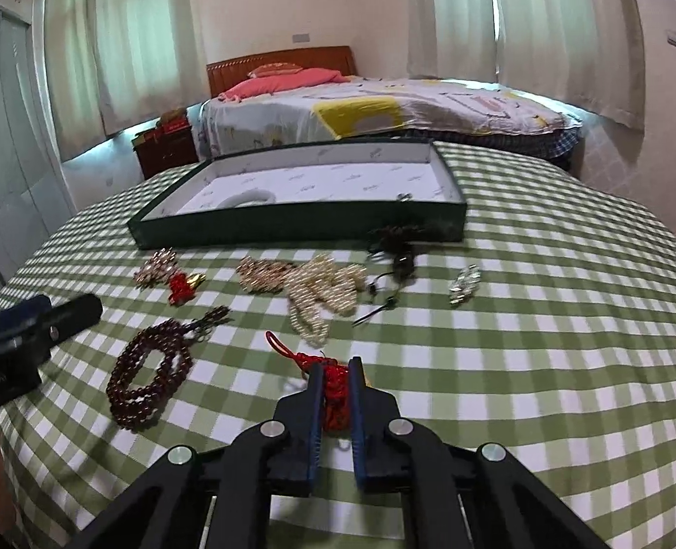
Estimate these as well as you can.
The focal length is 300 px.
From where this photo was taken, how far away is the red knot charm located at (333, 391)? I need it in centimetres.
12.0 cm, roughly.

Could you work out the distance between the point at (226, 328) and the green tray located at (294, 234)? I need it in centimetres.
10.2 cm

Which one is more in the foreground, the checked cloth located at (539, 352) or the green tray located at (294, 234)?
The checked cloth sits closer.

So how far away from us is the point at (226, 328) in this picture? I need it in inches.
It's about 7.1 in away.

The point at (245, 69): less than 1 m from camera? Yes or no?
no

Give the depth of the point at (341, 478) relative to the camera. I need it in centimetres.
About 10.4 cm from the camera.

